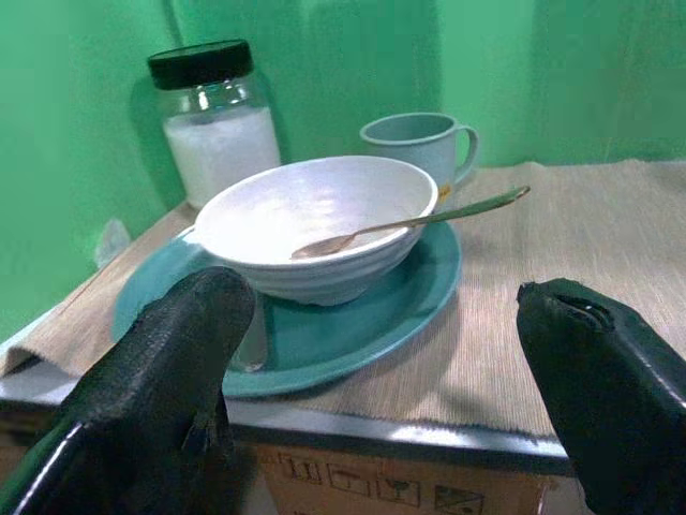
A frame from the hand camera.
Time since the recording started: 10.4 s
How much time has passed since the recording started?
10.4 s
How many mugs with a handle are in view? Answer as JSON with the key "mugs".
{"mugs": 1}
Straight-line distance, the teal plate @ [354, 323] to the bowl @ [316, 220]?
Roughly 4.0 in
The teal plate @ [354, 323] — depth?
Roughly 10.8 in
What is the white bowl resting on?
A teal plate
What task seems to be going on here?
Handling dishes on a table
